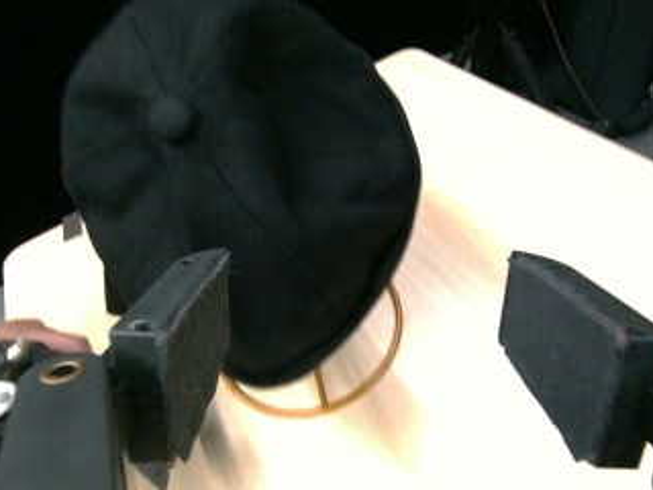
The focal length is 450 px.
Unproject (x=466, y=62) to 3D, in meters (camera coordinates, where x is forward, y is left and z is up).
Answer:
(1.394, -0.439, 0.574)

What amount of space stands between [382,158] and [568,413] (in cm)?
14.4

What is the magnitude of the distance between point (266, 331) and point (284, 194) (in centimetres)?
6.1

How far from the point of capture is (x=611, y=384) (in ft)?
0.224

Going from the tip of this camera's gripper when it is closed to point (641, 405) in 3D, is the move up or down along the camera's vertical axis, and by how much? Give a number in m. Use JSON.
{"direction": "down", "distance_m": 0.018}

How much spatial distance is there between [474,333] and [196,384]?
29.1 centimetres

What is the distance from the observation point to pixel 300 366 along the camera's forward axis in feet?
0.717

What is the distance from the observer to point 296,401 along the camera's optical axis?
0.331m

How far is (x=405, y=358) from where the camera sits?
33.4 centimetres

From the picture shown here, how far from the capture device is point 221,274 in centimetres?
9.1

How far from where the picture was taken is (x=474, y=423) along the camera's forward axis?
0.294 metres

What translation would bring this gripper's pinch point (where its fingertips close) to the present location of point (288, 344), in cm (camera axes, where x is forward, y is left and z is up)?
(8.5, 2.4, -3.8)

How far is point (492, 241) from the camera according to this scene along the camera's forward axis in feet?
1.260

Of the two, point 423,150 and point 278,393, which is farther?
point 423,150

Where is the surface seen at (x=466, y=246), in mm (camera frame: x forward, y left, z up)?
(388, -122, -1)

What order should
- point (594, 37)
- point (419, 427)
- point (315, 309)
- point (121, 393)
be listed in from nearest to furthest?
1. point (121, 393)
2. point (315, 309)
3. point (419, 427)
4. point (594, 37)

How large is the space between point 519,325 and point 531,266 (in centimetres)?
1.4

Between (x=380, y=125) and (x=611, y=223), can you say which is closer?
(x=380, y=125)

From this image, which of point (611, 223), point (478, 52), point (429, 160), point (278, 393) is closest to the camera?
point (278, 393)

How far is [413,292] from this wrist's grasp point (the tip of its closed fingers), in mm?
266

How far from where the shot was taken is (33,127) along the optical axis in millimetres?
996

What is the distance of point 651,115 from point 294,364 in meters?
1.471

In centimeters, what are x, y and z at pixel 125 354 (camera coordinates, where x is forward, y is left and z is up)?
(6.6, 3.0, -1.6)

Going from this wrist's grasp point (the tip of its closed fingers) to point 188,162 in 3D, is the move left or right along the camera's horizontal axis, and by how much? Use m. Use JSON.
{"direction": "left", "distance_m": 0.057}

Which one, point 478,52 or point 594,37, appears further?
point 478,52

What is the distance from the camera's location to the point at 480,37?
134.5cm

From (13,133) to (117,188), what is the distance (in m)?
1.023
